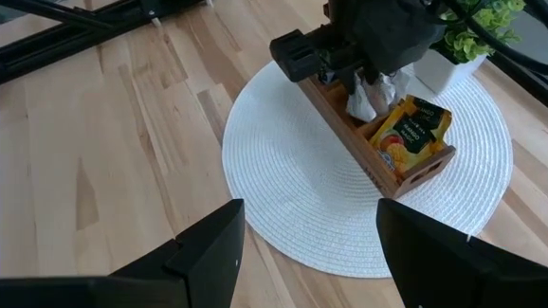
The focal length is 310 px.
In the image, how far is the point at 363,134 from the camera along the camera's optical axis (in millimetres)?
368

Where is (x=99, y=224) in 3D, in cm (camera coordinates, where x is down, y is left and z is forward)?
(9.3, 23.0, 41.3)

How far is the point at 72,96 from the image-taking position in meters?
0.54

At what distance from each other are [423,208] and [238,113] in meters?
0.28

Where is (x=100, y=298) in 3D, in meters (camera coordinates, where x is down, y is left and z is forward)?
(0.017, 0.020, 0.036)

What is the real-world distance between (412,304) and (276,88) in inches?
16.49

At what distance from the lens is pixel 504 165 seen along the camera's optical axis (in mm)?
359

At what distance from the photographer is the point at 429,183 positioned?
0.36 m

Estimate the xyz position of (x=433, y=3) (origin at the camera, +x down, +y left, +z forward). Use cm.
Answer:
(-14.9, -15.8, 29.5)

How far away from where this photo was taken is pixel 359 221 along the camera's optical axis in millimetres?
359

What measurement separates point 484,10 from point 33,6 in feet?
2.10

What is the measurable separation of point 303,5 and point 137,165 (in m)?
0.40

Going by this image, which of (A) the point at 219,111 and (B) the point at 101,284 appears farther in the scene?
(A) the point at 219,111

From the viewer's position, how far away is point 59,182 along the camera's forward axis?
0.46 m

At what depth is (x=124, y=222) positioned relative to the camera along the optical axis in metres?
0.41

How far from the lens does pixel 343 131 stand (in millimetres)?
388

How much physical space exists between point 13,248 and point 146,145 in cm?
21.1

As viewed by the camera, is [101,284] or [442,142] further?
[442,142]

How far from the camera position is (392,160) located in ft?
1.15

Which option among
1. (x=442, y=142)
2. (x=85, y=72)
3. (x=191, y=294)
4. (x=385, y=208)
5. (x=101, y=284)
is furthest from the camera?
(x=85, y=72)

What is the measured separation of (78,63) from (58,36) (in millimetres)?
79

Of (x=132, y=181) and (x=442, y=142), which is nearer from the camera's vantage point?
(x=442, y=142)

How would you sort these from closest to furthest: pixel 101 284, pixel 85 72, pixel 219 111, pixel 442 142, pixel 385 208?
pixel 101 284 < pixel 385 208 < pixel 442 142 < pixel 219 111 < pixel 85 72
